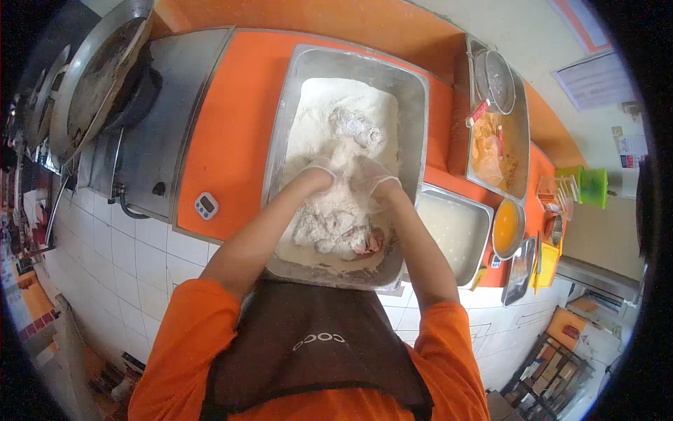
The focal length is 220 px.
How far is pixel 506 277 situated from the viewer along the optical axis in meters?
0.67

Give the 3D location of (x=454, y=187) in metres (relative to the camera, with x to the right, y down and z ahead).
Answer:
(0.413, -0.071, 0.592)

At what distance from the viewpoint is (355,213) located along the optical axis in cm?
47.8

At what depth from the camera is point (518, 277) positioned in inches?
25.89

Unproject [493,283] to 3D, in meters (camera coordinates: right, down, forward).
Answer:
(0.703, 0.310, 0.652)

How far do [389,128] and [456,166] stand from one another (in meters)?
0.26

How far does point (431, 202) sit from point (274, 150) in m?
0.42

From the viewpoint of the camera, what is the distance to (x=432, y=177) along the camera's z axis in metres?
0.60

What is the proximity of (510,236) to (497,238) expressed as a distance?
9.7cm

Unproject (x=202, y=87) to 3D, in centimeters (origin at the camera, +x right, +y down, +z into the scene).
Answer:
(-36.8, -36.6, 49.7)

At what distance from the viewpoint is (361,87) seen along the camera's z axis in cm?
53.3

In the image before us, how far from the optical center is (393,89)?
512mm

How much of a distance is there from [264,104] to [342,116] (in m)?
0.26

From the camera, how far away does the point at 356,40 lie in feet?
2.17

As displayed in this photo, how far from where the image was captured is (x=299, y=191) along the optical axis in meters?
0.40

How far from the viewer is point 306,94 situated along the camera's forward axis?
20.28 inches

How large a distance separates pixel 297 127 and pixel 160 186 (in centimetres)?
44.1

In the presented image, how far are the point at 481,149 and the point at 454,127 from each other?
0.390ft
